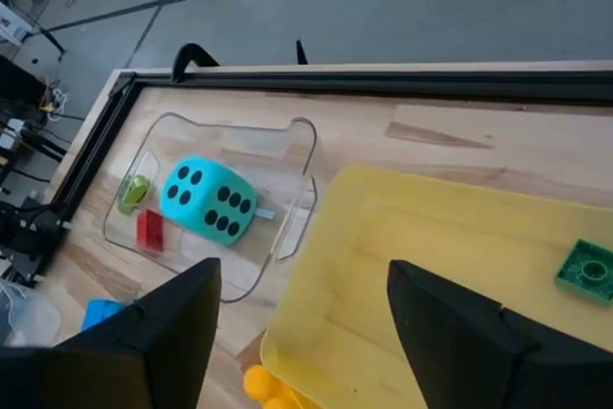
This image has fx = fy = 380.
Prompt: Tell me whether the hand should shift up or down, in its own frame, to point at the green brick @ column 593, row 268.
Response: down

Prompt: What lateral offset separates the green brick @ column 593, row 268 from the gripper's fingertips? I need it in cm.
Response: right 20.3

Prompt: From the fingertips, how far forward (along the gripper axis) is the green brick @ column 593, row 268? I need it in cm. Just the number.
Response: 12.2

